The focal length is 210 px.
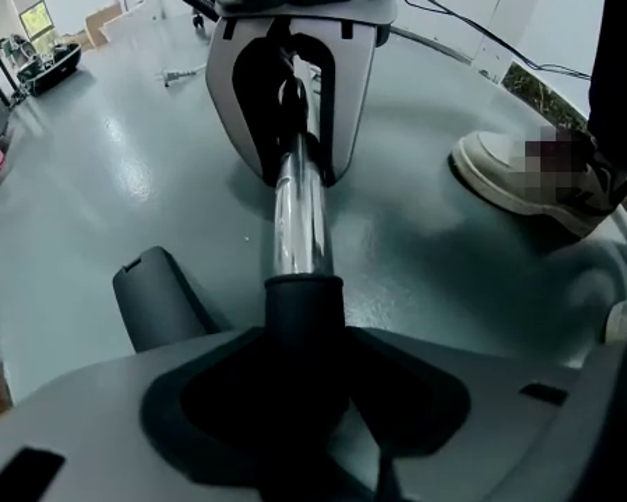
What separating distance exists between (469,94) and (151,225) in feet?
2.050

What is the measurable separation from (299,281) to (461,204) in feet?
0.674

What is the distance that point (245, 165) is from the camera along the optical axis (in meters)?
0.197

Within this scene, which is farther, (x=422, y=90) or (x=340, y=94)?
(x=422, y=90)

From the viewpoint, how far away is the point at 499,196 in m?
0.190

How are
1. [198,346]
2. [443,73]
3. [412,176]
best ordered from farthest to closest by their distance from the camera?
[443,73]
[412,176]
[198,346]

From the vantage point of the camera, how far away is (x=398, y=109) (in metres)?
0.264

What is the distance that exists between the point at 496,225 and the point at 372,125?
0.194m

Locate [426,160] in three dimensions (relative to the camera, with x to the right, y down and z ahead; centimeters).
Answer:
(13.7, -10.6, 22.2)

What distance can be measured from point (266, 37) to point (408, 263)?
189 mm

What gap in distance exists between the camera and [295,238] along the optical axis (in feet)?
0.343

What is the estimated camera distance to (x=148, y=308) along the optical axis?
10.5 cm

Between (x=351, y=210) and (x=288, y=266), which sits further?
(x=351, y=210)

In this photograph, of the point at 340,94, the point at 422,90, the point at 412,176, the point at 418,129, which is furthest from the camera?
the point at 422,90

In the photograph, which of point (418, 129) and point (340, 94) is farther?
point (418, 129)

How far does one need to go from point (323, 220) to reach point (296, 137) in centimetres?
6.3

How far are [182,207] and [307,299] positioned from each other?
154mm

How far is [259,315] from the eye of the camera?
0.143 m

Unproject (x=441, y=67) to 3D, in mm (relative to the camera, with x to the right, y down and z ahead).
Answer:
(357, -482, 394)

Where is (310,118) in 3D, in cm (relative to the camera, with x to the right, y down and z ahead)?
(-0.1, -9.7, 13.5)

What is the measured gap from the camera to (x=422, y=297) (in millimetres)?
158

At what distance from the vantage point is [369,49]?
0.082m

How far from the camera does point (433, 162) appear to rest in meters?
0.221
